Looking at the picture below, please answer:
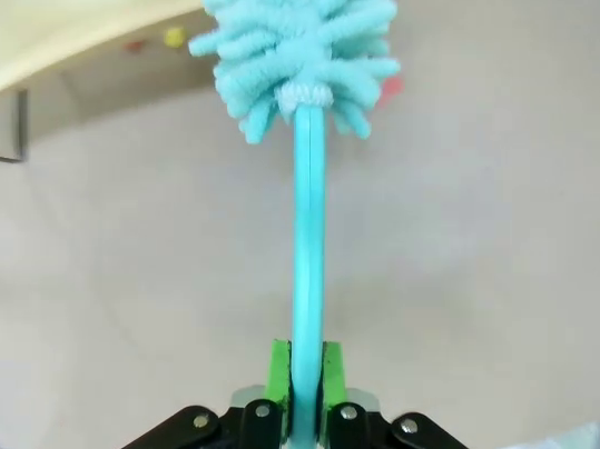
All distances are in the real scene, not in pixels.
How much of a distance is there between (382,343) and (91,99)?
0.394m

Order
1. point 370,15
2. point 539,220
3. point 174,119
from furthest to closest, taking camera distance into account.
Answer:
point 174,119, point 539,220, point 370,15

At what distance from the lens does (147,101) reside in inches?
14.84

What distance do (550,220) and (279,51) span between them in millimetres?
322

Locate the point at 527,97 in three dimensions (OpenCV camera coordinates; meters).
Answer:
(0.219, -0.125, 0.332)

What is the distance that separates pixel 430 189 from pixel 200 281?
0.230 metres

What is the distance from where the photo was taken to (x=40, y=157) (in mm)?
394

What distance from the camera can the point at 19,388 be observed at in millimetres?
405

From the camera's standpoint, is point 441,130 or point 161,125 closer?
point 441,130

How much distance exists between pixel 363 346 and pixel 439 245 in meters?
0.115

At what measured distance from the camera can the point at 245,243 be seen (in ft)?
1.204

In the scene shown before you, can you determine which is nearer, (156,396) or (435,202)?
(435,202)

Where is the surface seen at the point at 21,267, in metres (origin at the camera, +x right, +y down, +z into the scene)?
(-0.334, 0.047, 0.399)

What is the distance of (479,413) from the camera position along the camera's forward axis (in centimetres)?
34.3

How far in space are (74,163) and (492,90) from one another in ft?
1.428

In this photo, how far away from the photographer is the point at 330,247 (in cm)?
35.8

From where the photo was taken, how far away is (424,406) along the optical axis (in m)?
0.350

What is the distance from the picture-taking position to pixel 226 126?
367 millimetres

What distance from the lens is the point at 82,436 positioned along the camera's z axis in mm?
395

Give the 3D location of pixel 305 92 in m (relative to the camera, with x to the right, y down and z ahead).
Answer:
(0.002, -0.044, 0.128)

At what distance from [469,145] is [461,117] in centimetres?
2.7

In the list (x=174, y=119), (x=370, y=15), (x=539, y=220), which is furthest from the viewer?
(x=174, y=119)
